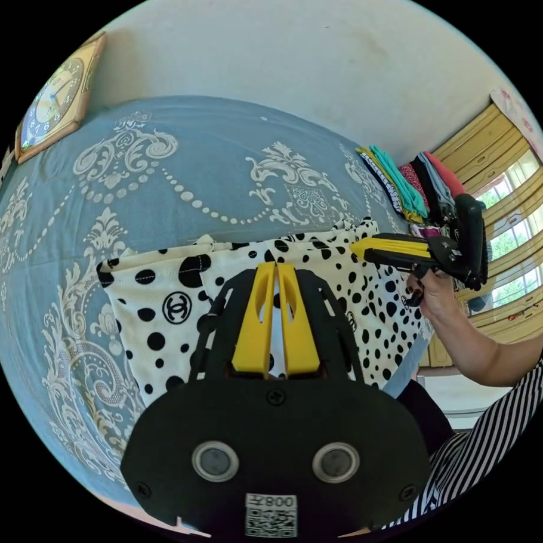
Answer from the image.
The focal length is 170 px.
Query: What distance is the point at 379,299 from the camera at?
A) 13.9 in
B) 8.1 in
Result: A)
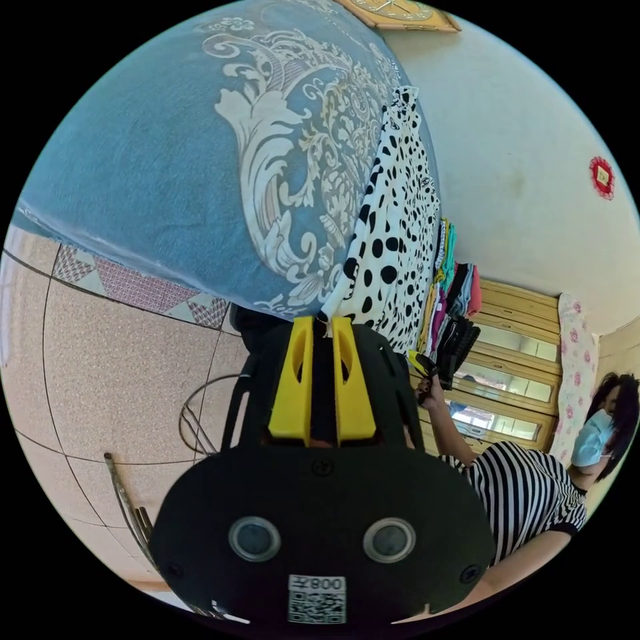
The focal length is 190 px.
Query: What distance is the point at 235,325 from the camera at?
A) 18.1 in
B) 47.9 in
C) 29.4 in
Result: C)
